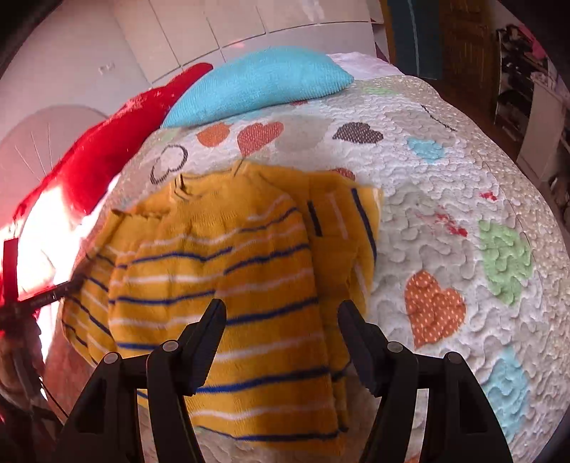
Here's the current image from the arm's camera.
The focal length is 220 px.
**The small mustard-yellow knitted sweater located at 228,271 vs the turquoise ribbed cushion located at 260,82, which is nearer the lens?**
The small mustard-yellow knitted sweater is closer.

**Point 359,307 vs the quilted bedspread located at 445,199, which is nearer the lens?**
Point 359,307 is closer.

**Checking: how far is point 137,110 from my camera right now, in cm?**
The depth is 52.9 cm.

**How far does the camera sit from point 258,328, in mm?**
Estimated at 127 mm.

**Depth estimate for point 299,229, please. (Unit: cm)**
Around 16.7 cm.

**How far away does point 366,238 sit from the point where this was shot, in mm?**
168 mm or so.

